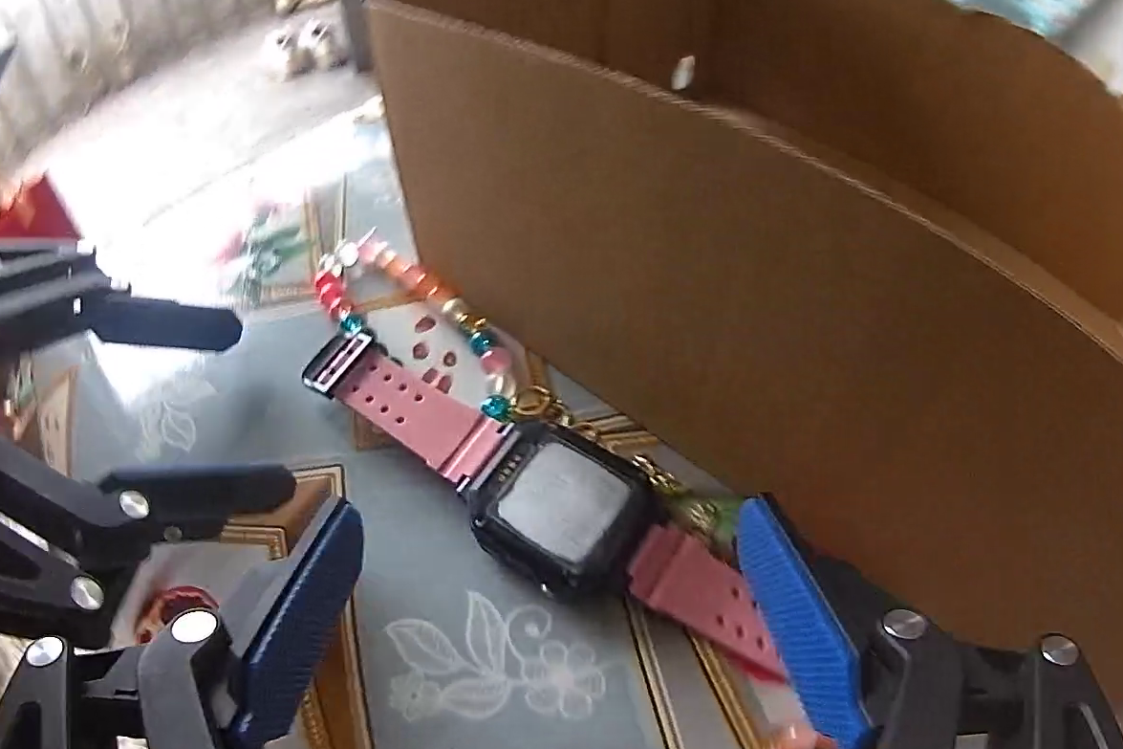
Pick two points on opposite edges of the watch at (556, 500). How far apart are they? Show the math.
Actual span ≈ 3.7 cm
Edge pixels: (518, 571), (589, 441)
Span in pixels = sqrt((589 - 518)^2 + (571 - 441)^2) = 148 px
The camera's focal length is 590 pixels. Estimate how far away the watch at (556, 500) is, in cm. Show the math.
Depth = focal length * actual span / span in pixels = 590 * 3.7 / 148 = 14.8 cm
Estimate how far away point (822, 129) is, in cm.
26.4
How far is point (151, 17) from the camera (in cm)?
153.9
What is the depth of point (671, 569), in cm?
13.6
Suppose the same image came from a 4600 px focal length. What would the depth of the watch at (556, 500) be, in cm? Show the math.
Depth = focal length * actual span / span in pixels = 4600 * 3.7 / 148 = 115.0 cm
